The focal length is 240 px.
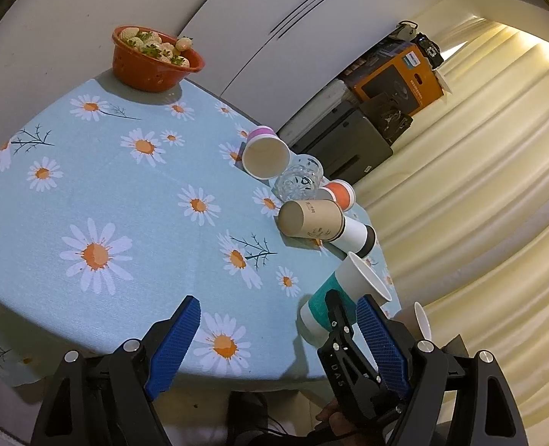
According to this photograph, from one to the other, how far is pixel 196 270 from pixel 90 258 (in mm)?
101

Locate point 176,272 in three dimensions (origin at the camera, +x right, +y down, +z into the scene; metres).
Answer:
(-0.088, 0.043, 0.194)

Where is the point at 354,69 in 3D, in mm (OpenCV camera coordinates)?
(524, -1031, 1263)

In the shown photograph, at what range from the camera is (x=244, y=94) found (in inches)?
56.73

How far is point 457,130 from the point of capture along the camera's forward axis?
0.96 metres

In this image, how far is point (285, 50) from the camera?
1.21 meters

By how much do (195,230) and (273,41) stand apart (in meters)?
1.48

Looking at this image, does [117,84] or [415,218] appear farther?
[415,218]

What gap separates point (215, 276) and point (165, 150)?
173mm

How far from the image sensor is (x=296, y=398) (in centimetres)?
62.9

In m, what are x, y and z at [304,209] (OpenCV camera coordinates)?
(0.041, -0.019, 0.319)

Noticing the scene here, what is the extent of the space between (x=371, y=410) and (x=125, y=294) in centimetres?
21.8

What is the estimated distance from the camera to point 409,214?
1.09m

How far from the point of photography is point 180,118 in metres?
0.33

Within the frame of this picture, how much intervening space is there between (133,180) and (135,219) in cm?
4.9

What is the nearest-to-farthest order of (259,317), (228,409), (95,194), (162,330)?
(162,330) → (95,194) → (259,317) → (228,409)

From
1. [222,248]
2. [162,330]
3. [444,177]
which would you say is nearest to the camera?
[162,330]

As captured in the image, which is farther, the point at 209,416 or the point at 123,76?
the point at 209,416

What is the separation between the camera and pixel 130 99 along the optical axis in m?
0.27

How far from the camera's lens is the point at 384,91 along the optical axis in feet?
3.85

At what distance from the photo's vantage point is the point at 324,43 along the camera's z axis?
1175mm

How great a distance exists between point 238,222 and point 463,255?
968 mm

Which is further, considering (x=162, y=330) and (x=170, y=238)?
(x=170, y=238)
